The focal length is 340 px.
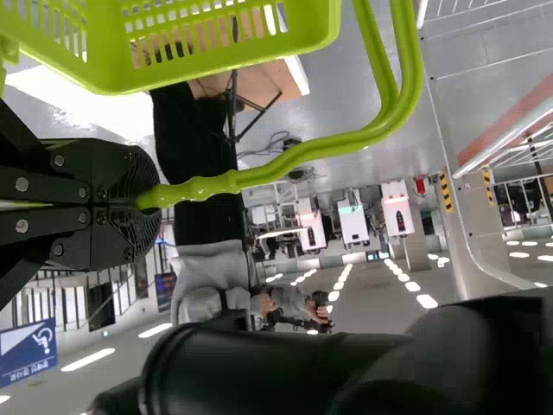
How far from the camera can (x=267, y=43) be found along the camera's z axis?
37.0 cm

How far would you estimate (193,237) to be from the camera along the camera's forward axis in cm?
153.6

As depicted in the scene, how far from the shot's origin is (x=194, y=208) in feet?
5.050

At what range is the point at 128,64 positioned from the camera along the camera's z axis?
402 millimetres

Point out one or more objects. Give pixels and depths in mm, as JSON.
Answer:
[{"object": "green basket", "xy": [216, 60], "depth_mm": 384}]
